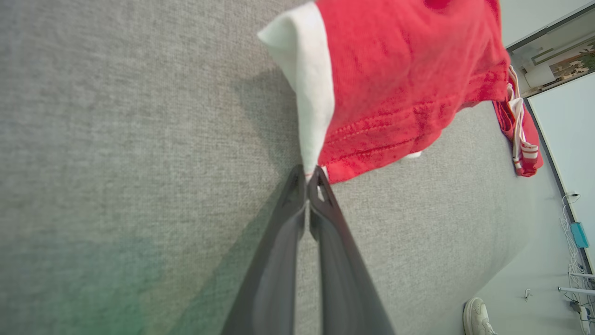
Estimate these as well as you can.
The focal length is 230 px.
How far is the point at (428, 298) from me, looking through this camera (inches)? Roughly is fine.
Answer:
About 6 inches from the camera.
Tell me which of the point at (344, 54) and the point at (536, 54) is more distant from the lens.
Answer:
The point at (536, 54) lies farther out.
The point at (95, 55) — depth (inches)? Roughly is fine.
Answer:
The point at (95, 55) sits about 3 inches away.
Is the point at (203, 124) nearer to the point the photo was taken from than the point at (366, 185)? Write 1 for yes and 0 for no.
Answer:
1
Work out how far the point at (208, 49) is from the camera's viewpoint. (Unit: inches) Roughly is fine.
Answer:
Maybe 4 inches.
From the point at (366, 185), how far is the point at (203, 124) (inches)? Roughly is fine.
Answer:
Best guess: 4 inches.
